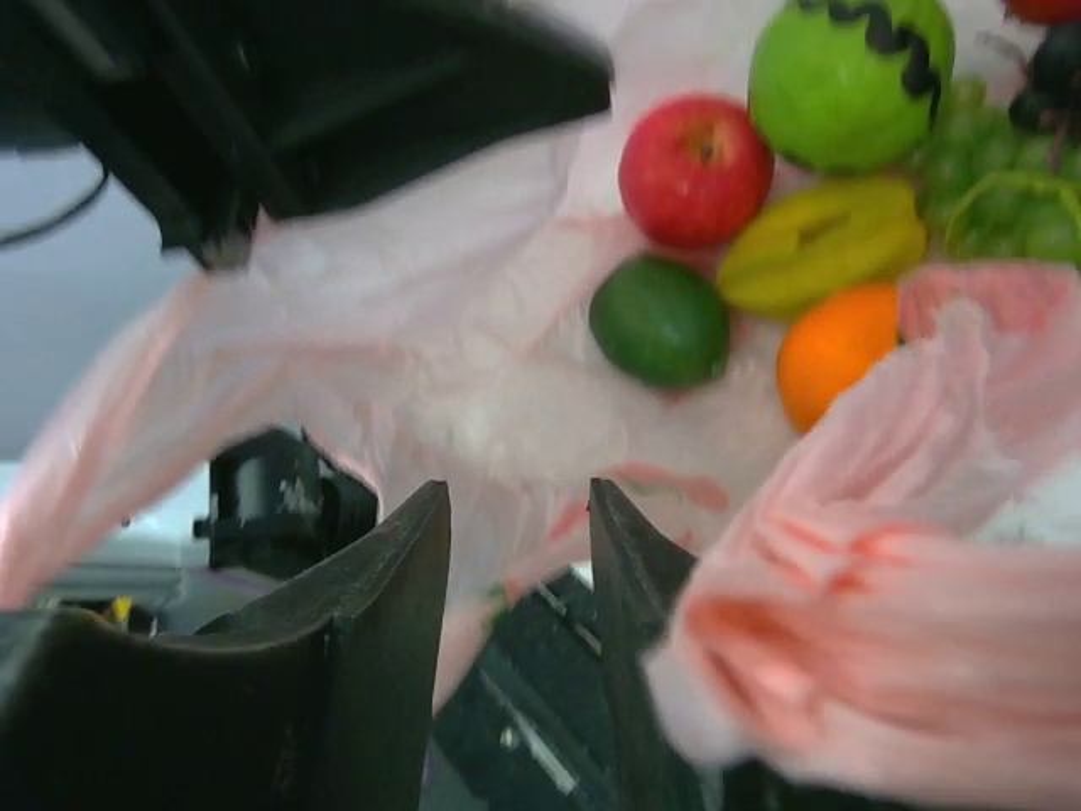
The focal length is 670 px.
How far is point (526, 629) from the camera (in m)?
0.413
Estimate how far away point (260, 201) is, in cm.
15.7
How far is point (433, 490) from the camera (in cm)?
13.7
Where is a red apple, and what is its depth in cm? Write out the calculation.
Pixel: (693, 168)
Edges: (657, 107), (729, 239)
Apparent size = sqrt((729 - 657)**2 + (239 - 107)**2) = 150 px
Physical size ~ 7.7 cm
Distance = focal length * physical size / apparent size = 670 * 7.7 / 150 = 34.4 cm
